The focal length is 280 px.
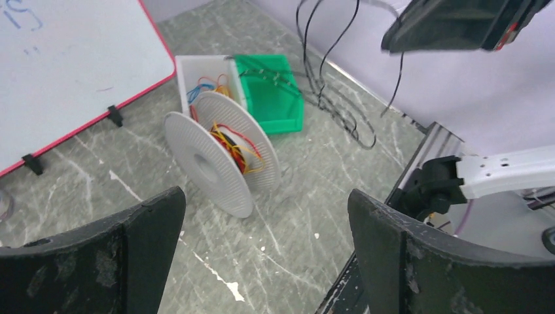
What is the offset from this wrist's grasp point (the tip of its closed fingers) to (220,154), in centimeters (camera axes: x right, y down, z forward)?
(-6.7, -2.3, 21.7)

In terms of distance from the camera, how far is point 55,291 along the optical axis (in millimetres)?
62

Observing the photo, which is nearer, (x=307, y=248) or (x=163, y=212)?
(x=163, y=212)

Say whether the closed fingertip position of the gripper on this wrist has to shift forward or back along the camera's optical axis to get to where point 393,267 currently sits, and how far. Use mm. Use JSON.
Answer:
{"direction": "back", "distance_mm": 60}

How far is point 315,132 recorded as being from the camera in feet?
2.168

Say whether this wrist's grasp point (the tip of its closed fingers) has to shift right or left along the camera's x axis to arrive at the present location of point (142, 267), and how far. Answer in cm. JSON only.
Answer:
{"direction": "left", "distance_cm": 4.3}

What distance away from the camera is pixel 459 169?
1.585ft

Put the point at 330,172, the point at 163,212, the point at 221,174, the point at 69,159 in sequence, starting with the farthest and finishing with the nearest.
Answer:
the point at 330,172 > the point at 69,159 > the point at 221,174 > the point at 163,212

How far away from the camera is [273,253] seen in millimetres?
501

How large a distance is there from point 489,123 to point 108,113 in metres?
0.858

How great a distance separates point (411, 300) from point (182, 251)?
45.0 cm

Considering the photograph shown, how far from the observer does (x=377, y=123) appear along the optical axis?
28.49 inches

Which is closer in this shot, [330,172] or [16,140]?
[16,140]

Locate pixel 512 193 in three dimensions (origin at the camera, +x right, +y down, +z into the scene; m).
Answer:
(0.593, 0.089, 0.703)

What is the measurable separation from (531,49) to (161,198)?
74.2 cm

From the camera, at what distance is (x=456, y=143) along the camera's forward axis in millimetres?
750

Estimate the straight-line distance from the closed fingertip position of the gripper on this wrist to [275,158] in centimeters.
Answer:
25.9

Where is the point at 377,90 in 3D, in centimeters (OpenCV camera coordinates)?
(29.4, -19.9, 82.3)

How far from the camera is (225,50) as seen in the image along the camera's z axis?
0.727 meters

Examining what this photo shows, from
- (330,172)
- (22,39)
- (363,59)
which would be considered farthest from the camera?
(363,59)

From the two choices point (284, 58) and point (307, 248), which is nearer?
point (307, 248)

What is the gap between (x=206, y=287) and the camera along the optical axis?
450 mm

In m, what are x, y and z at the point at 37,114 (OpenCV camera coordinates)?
(-0.395, -0.074, 0.461)

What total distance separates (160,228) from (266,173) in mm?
336

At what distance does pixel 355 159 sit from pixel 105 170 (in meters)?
0.511

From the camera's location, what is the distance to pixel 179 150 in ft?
1.524

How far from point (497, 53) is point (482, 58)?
0.028 meters
